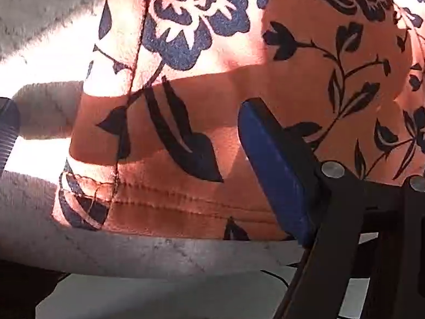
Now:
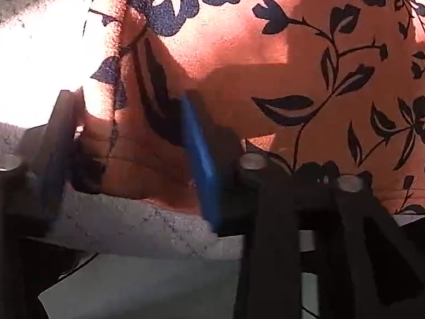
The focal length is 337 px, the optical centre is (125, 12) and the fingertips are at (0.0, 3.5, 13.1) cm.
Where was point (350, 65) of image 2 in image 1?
[355, 84]
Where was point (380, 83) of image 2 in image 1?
[384, 98]
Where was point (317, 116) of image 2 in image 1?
[325, 140]
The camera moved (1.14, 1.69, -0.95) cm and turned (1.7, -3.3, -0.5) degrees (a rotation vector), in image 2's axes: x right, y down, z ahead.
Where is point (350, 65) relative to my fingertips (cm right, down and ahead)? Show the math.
Same point in image 1: (355, 84)
Lens distortion: too large to triangulate
Depth by eye: about 15.1 cm
Right of the camera: about 12.1 cm
Down from the camera: about 2.8 cm
From the fingertips = (right, down, depth) - fingertips = (12.1, 2.8, 15.1) - (0.0, 3.5, 13.1) = (12.1, -0.7, 2.0) cm
Between the fingers? no
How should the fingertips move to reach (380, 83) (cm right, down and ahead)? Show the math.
Same point in image 1: (384, 98)
Lens distortion: too large to triangulate
Depth by eye: about 15.0 cm
Right of the camera: about 14.7 cm
Down from the camera: about 4.1 cm
From the fingertips = (right, down, depth) - fingertips = (14.7, 4.1, 15.0) - (0.0, 3.5, 13.1) = (14.7, 0.6, 1.9) cm
Between the fingers? no
